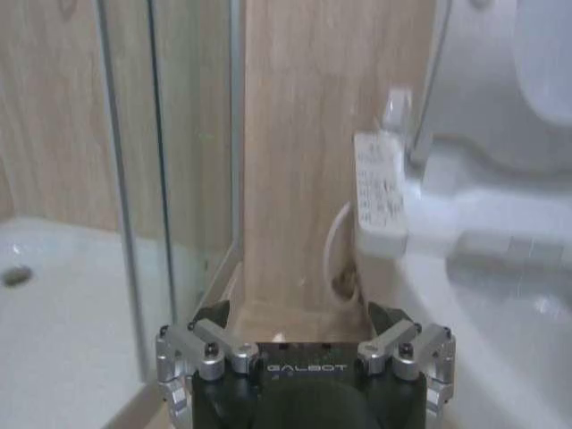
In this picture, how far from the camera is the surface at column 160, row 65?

45.7 cm.

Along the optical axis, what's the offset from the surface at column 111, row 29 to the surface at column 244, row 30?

40.7 cm.

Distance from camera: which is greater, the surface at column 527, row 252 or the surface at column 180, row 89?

The surface at column 180, row 89.

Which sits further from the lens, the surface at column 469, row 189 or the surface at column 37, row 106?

The surface at column 37, row 106.

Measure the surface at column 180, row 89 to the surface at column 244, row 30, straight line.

31.8 cm.

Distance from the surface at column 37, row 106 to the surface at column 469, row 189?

123.0 cm.

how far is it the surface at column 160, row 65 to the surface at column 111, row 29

7.5 cm.

